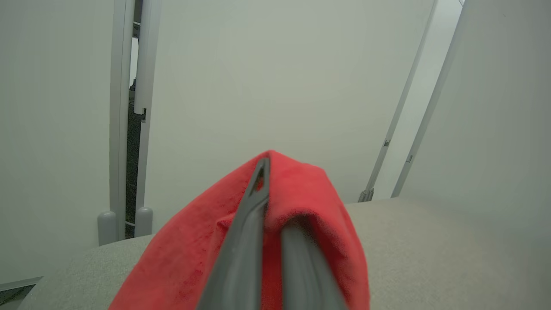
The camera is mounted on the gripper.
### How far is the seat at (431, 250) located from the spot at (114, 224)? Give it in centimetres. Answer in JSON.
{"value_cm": 71.3}

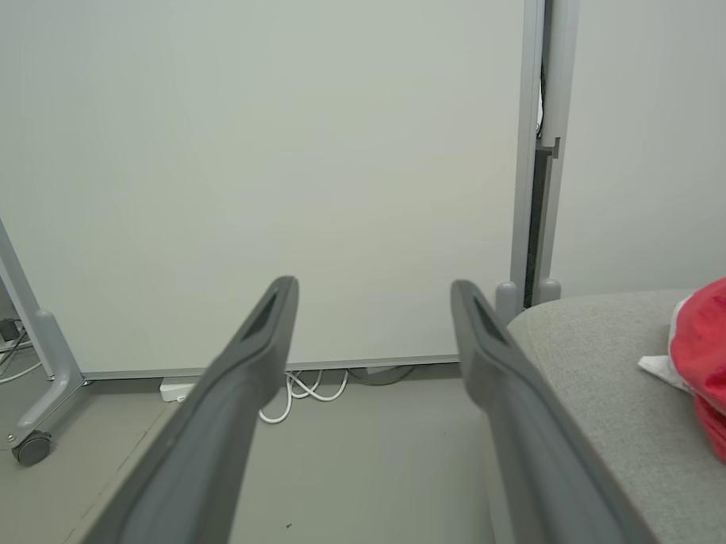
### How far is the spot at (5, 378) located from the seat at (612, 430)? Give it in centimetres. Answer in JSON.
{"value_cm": 137.7}

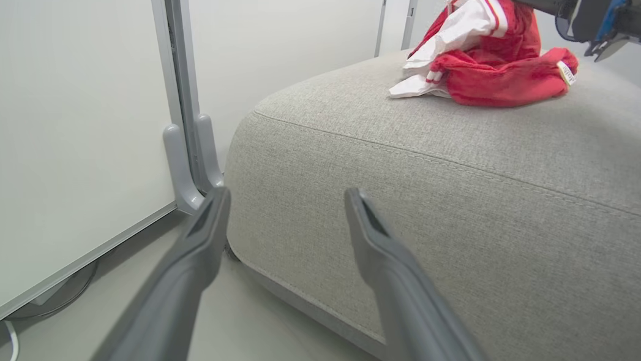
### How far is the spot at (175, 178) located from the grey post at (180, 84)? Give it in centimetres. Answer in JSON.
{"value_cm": 18.9}

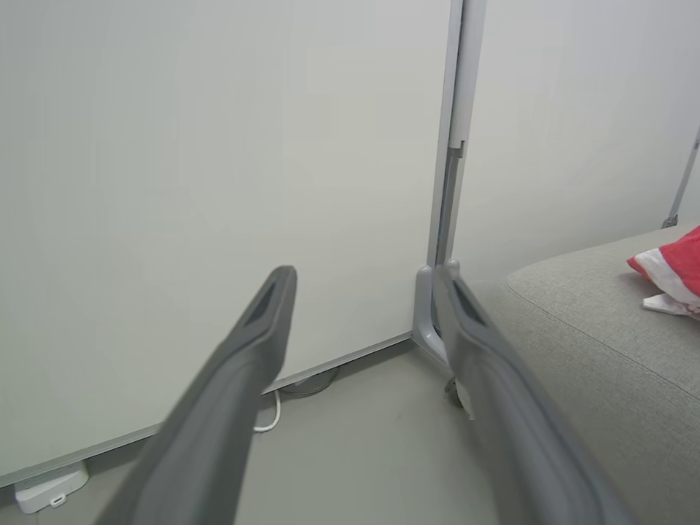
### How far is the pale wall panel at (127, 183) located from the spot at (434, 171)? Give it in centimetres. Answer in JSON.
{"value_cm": 50.4}

